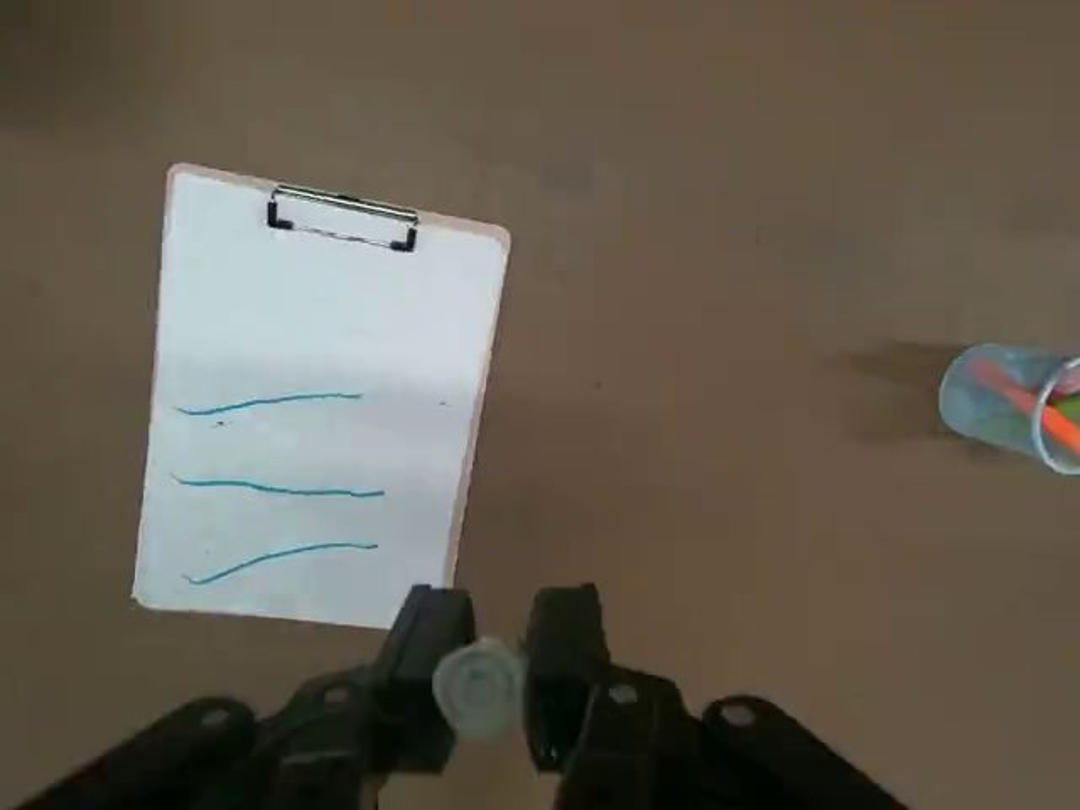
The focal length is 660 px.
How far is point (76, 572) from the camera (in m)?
0.45
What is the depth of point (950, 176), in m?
0.51
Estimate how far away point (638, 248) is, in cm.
47.5
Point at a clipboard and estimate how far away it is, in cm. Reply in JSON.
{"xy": [328, 319], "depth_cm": 44.4}
